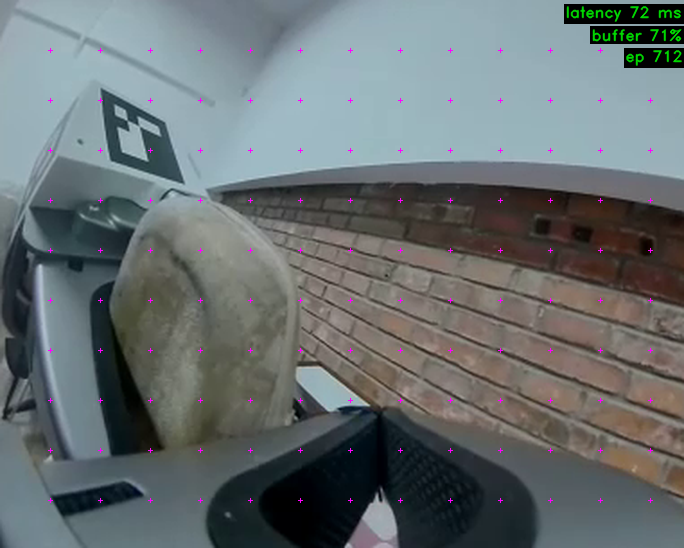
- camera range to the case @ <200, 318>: 2.9 in
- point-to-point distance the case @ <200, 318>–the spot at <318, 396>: 17.8 in
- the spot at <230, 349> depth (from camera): 2.9 in
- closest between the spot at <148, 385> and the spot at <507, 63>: the spot at <148, 385>
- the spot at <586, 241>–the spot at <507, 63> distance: 15.4 in
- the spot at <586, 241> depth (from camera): 14.3 in
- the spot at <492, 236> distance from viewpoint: 19.9 in
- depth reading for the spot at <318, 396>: 18.7 in
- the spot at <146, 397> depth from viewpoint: 3.1 in
